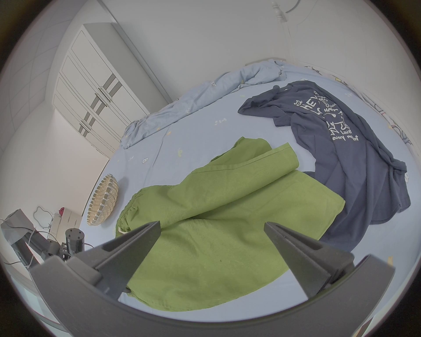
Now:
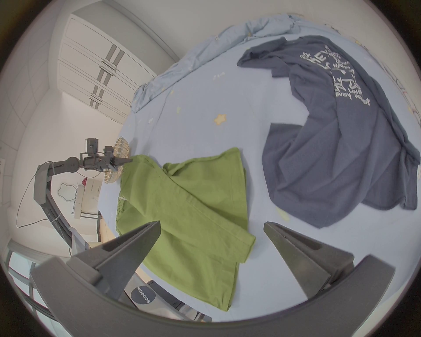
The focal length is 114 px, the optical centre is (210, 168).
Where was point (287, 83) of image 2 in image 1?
[290, 132]
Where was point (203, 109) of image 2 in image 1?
[210, 156]
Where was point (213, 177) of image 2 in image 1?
[239, 232]
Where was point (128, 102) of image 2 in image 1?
[118, 136]
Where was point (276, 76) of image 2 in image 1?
[279, 125]
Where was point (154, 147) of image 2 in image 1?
hidden
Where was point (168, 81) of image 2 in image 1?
[164, 121]
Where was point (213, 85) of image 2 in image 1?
[216, 131]
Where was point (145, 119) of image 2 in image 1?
[138, 157]
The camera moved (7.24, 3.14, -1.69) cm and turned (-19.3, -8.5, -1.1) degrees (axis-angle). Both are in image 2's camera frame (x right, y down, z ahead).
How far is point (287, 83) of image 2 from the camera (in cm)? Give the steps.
Same point in image 1: (290, 132)
Lens distortion: too large to triangulate
Depth ≈ 20.1 cm
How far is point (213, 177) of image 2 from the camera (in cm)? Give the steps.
Same point in image 1: (239, 232)
Lens distortion: too large to triangulate
Depth ≈ 21.2 cm
